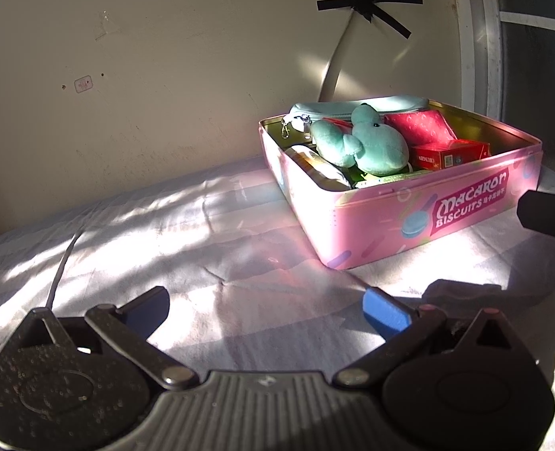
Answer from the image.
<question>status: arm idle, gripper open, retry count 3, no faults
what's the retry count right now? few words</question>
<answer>3 retries</answer>
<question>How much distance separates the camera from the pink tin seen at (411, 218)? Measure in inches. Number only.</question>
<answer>9.1</answer>
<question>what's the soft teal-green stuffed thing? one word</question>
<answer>Plush</answer>
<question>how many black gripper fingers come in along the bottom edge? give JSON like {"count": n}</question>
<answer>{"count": 2}</answer>
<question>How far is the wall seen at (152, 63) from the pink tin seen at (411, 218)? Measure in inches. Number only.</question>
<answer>17.4</answer>
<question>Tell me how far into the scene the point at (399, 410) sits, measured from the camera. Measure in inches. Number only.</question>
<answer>1.9</answer>
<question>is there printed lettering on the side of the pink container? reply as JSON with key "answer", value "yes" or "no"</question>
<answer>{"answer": "yes"}</answer>
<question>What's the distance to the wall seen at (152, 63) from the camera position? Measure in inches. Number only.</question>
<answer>15.8</answer>
